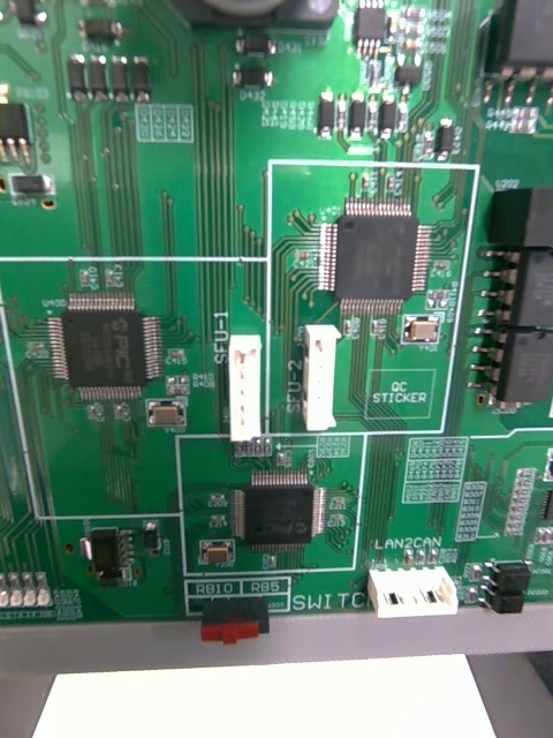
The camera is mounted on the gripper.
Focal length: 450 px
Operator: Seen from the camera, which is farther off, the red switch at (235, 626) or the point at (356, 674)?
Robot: the point at (356, 674)
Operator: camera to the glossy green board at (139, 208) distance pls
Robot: roughly 5.3 cm
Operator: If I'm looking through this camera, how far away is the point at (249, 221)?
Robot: roughly 5.4 cm
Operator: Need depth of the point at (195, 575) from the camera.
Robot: roughly 6.9 cm
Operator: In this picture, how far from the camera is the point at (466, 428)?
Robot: roughly 6.4 cm
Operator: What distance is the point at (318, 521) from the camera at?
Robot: roughly 6.8 cm
